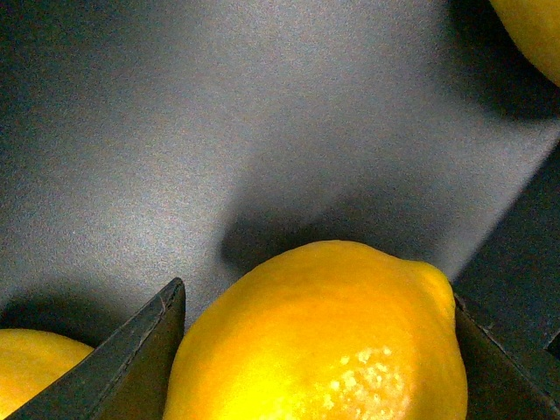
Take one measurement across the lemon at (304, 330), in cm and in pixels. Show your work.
True size ≈ 6.0 cm
Endpoints: (189, 330), (454, 330)
Size in pixels = 454 − 189 = 265 px
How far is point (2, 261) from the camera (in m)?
0.120
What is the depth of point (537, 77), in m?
0.098
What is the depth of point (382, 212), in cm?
10.9
